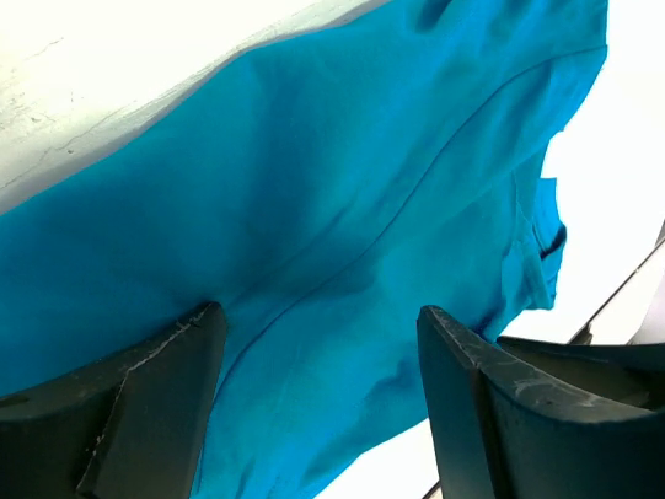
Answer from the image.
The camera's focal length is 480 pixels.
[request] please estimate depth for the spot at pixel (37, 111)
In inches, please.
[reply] 3.9 inches.
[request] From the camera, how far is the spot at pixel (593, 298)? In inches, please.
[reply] 17.7 inches.
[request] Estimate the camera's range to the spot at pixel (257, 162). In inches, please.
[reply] 5.3 inches.
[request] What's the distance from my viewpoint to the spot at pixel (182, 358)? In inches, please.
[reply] 4.5 inches.
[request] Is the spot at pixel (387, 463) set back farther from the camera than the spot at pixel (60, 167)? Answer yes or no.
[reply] Yes.
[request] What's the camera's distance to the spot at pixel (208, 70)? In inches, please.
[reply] 4.6 inches.
